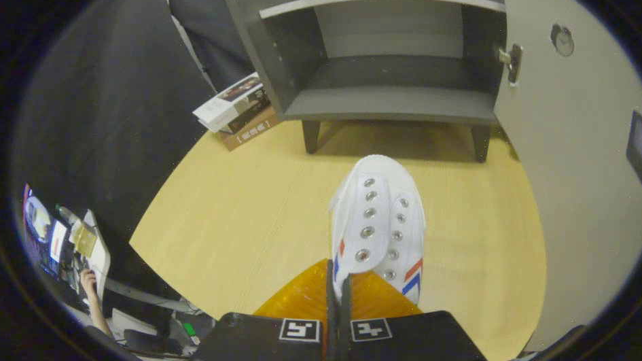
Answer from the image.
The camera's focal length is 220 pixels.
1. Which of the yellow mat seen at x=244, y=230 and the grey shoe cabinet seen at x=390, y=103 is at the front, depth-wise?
the grey shoe cabinet
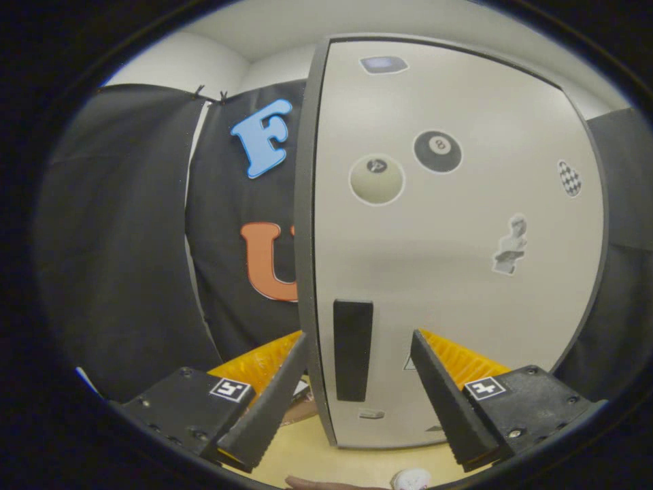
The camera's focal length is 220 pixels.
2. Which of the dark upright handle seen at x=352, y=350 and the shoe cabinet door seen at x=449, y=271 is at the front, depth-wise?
the shoe cabinet door
